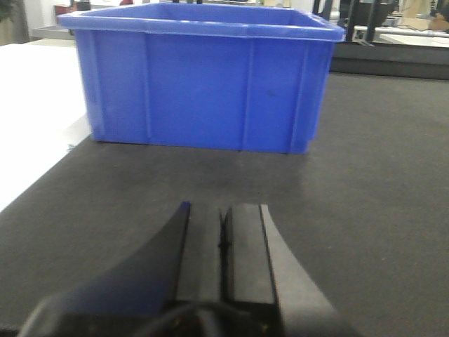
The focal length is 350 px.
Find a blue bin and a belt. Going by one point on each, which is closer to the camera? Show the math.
Blue bin: pixel (203, 78), depth ~ 46.4 cm
Belt: pixel (365, 196), depth ~ 40.3 cm
Compare the depths: 40.3 < 46.4
Closer: belt
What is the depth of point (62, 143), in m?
0.53
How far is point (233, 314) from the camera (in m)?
0.07
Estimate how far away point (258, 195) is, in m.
0.39
